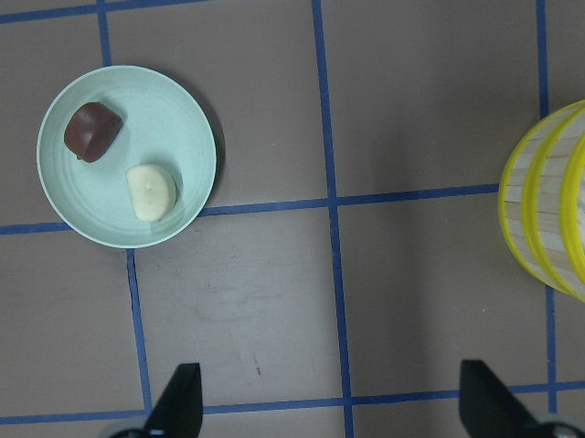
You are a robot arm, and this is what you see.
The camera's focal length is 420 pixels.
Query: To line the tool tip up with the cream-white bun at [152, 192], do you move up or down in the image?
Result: up
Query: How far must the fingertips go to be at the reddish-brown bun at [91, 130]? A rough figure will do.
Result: 396 mm
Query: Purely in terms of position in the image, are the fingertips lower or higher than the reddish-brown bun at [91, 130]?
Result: lower
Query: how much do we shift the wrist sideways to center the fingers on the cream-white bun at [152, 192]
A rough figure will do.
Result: 166 mm to the left
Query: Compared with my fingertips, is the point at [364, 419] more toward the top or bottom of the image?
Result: bottom
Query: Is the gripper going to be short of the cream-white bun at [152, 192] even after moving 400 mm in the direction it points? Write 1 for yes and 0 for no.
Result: 0
